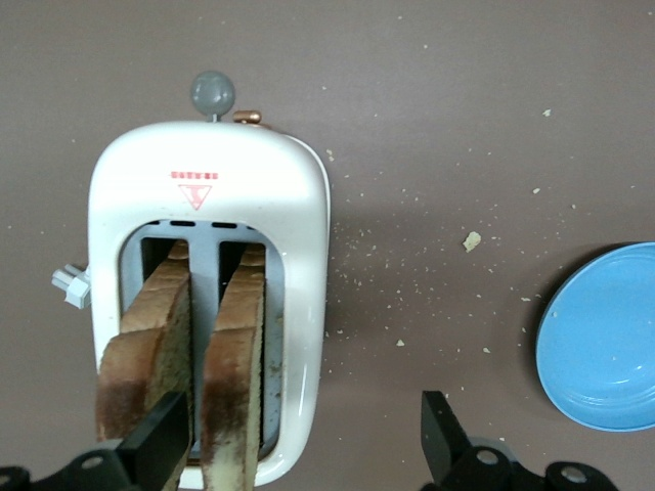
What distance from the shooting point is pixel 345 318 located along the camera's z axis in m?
0.393

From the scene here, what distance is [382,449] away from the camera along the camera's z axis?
0.430 metres

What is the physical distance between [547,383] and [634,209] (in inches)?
7.44

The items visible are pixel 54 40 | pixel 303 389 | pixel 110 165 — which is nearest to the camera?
pixel 110 165

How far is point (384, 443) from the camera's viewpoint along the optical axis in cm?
42.8

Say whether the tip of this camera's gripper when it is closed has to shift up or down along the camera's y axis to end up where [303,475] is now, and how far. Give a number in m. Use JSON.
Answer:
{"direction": "down", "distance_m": 0.187}

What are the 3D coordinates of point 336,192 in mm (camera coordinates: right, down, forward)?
(5, -52, 366)

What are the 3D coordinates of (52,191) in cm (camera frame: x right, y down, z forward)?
(-25.3, -5.3, 35.8)

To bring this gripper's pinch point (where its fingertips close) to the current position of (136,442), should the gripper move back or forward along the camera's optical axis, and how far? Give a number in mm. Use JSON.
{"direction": "back", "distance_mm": 49}

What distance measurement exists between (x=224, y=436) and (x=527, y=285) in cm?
33.6

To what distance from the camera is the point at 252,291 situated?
0.659ft

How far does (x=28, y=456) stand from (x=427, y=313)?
44.7cm

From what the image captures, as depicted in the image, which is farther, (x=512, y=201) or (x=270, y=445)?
(x=512, y=201)

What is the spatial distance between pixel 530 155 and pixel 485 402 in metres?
0.256

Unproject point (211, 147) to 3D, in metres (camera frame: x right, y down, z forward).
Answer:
(-0.060, -0.051, 0.200)

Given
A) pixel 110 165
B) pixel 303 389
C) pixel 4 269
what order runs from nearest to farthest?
pixel 110 165 < pixel 303 389 < pixel 4 269

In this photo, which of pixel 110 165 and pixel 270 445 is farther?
pixel 270 445

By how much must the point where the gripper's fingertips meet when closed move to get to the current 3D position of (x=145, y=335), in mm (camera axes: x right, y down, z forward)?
(-69, -26, 4)

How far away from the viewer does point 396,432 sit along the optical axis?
0.425 meters

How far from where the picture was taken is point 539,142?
0.360 meters

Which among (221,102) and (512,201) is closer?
(221,102)

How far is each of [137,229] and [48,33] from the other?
249 mm

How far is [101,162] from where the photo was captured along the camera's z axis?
0.663 feet

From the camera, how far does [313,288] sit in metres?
0.219

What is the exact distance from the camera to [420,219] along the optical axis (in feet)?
1.225

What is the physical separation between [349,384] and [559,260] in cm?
24.3

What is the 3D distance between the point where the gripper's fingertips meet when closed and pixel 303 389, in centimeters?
6.9
